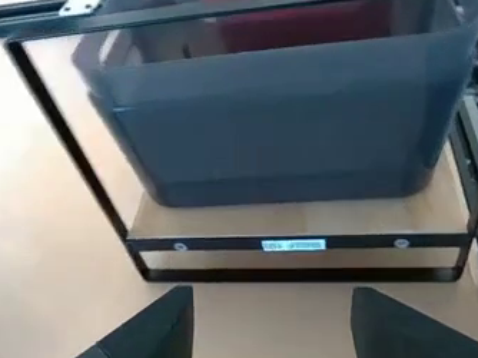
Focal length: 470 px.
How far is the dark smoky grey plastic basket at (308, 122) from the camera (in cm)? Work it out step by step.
Actual size ≈ 17.7 cm
Opposite edges: (111, 131), (464, 88)
Size in pixels = √((464 - 111)² + (131 - 88)²) = 356 px
Distance from the camera = focal length × actual size / size in pixels = 470 × 17.7 / 356 = 23.4 cm
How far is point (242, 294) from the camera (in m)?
0.298
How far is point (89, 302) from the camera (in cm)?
31.5
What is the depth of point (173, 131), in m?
0.242
